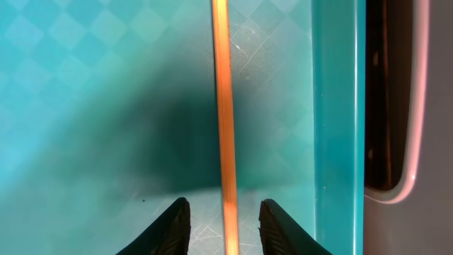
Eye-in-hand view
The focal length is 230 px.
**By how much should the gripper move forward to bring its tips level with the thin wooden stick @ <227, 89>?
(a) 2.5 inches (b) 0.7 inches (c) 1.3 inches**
(c)

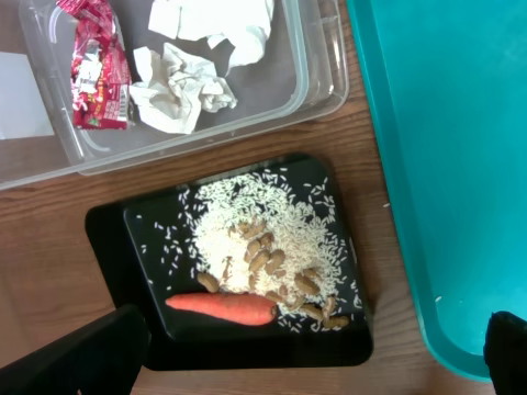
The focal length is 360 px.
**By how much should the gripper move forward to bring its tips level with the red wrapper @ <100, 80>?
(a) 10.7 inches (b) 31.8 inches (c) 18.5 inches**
(a)

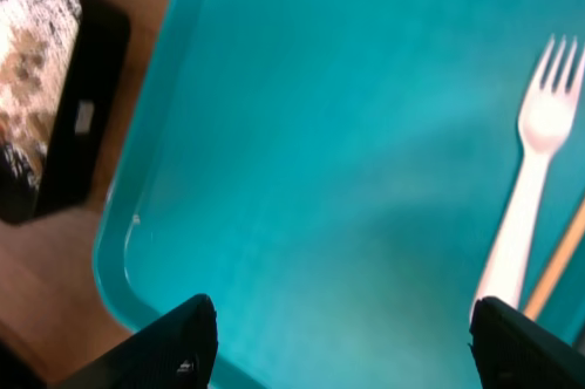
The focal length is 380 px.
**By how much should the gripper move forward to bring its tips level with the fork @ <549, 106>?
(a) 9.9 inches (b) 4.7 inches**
(b)

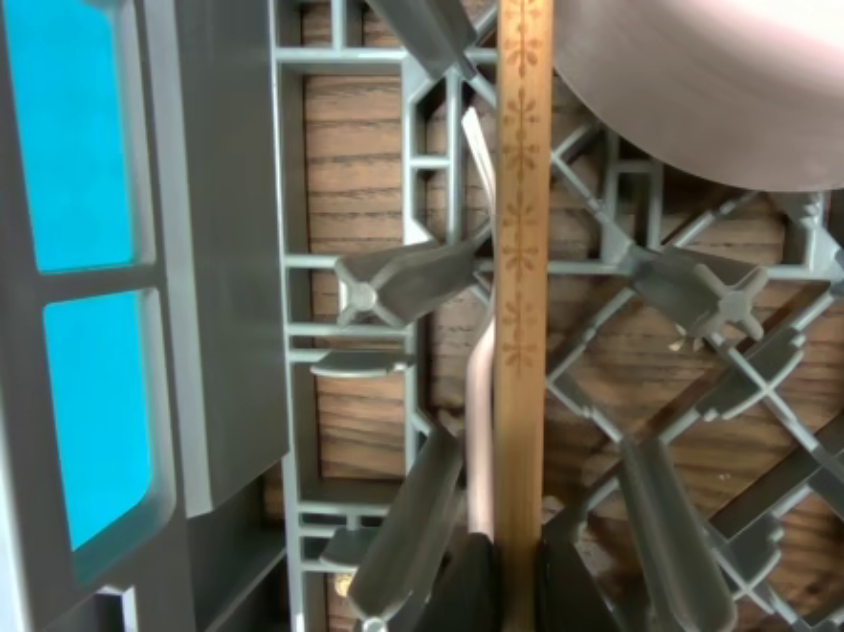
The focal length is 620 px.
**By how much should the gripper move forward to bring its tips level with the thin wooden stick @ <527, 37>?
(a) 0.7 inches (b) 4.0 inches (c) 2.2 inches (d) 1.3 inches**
(a)

